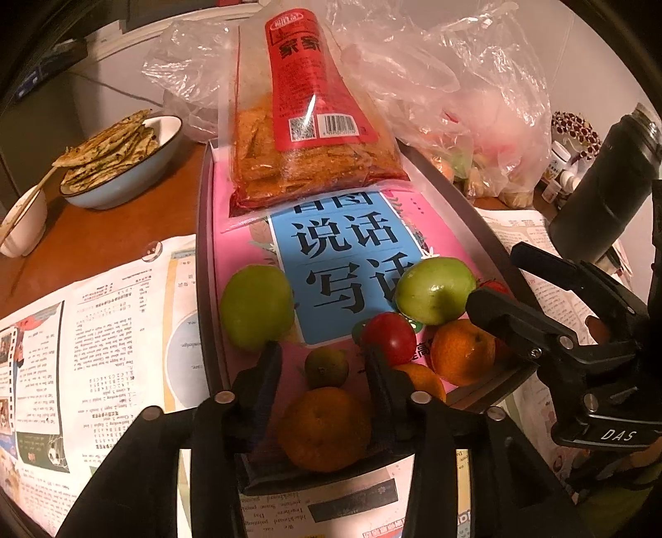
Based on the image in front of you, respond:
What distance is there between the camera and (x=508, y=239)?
0.787ft

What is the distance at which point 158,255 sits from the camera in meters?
0.182

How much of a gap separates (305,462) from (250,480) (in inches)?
1.22

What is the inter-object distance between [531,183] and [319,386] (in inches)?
13.94

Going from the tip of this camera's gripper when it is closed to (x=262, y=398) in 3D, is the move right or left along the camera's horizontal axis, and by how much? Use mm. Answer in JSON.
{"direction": "left", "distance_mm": 22}

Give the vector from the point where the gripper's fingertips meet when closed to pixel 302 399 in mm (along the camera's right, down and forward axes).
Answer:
(-10, 17, -27)

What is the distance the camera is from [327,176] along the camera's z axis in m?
0.203

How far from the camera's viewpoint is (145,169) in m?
0.196

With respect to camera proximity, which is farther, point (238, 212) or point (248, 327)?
point (238, 212)

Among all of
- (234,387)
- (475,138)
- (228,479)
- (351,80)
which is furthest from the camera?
(475,138)

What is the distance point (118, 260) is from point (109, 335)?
0.247 feet

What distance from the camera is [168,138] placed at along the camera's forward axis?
0.256m

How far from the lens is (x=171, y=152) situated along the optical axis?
8.74 inches

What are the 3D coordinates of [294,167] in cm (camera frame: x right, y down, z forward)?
(-2.6, -9.4, 19.3)

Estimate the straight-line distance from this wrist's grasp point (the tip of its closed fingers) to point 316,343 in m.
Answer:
0.020

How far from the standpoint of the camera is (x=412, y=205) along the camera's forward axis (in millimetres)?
236

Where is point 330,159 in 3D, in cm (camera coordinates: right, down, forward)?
(0.4, -10.3, 19.7)

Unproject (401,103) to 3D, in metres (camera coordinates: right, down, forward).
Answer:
(0.077, -0.183, 0.205)

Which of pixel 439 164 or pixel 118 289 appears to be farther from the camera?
pixel 439 164

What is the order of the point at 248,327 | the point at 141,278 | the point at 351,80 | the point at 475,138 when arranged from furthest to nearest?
the point at 475,138 → the point at 351,80 → the point at 141,278 → the point at 248,327

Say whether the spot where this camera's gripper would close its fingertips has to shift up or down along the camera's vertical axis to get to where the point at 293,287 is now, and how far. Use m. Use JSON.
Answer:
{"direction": "up", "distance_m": 0.032}

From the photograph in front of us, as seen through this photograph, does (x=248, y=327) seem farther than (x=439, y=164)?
No

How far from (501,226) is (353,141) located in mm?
209

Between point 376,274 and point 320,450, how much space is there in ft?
0.414

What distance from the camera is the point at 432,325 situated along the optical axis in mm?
148

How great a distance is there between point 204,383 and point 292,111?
0.691 feet

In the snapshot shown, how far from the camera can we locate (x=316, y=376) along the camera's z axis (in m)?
0.127
